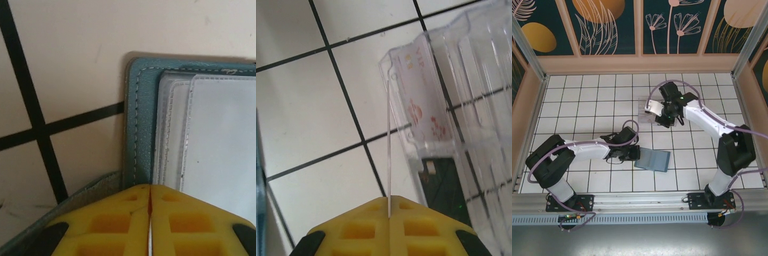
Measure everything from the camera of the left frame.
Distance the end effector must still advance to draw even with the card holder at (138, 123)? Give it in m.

0.007

